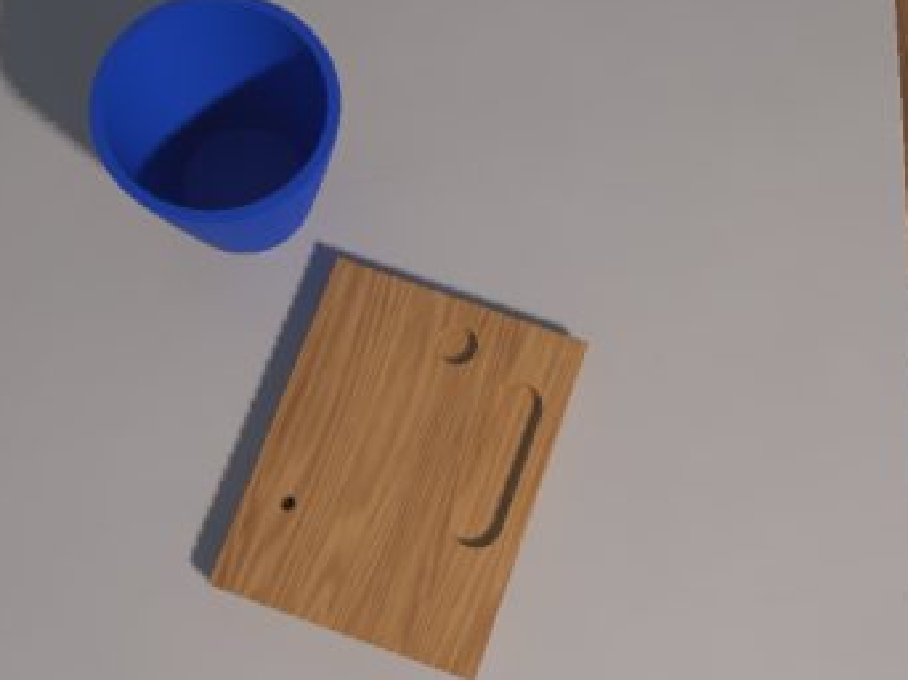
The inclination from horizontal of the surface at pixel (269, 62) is 77 degrees.
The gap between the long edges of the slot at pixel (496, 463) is 2.1 centimetres.
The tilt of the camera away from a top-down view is 17 degrees.
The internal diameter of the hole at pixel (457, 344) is 1.6 centimetres.
